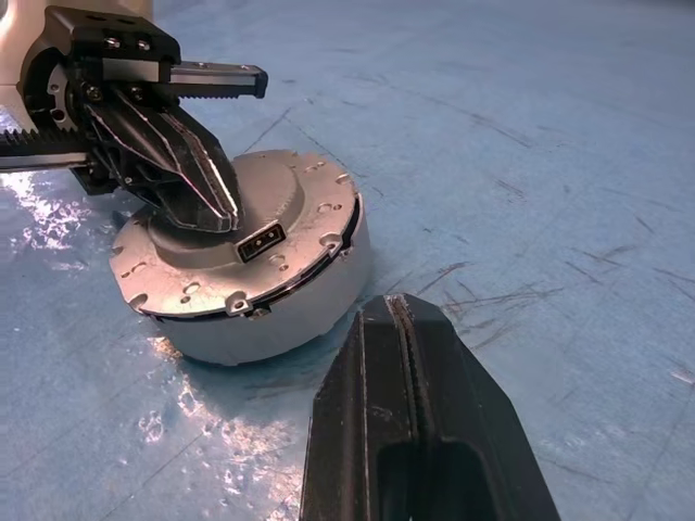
Question: Camera distance of pixel (455, 194)?
A. 0.225 meters B. 0.327 meters
Answer: A.

Question: I'm checking: the lid seen at (294, 200) further than 0.3 meters from the camera?
A. Yes B. No
Answer: B.

Question: Estimate the camera's range to the motor housing seen at (262, 331).
A. 0.139 meters B. 0.286 meters
Answer: A.

